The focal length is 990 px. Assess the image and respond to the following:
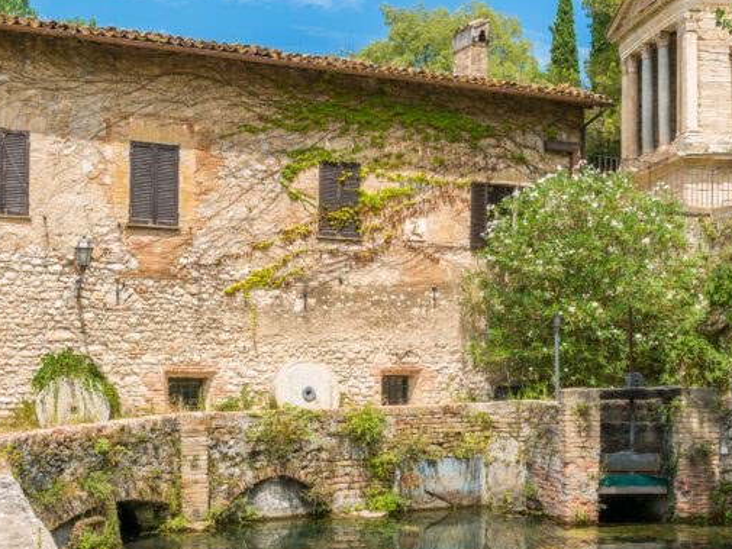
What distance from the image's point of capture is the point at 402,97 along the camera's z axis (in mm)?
17719

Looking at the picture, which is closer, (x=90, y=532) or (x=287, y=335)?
(x=90, y=532)

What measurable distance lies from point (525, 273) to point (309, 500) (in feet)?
17.9

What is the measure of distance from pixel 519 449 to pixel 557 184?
484 centimetres

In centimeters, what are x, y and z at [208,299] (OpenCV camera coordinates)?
(-257, 40, 1630)

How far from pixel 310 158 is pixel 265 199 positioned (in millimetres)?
1086

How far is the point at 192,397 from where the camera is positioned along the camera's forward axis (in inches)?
645

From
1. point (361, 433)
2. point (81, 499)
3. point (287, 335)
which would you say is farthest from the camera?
point (287, 335)

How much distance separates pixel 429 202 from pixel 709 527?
7.25 meters

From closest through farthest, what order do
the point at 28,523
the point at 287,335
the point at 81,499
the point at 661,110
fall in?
the point at 28,523
the point at 81,499
the point at 287,335
the point at 661,110

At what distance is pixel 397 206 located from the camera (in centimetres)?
1751

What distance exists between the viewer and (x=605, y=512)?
14960 millimetres

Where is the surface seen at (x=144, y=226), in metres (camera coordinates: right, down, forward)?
(-3.50, -0.76, 15.88)

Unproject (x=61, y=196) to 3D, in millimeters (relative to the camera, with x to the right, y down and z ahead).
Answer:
(-4661, -1203, 15436)

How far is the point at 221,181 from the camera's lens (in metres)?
16.4

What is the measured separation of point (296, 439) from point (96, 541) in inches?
135

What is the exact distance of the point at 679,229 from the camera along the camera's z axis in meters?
17.1

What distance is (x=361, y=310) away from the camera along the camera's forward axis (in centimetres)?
1722

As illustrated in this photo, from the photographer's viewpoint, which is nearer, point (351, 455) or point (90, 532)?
point (90, 532)

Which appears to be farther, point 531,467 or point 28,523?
point 531,467

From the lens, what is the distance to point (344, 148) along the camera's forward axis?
17.3m

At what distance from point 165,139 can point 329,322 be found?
4.06 metres

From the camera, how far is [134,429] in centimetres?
1246
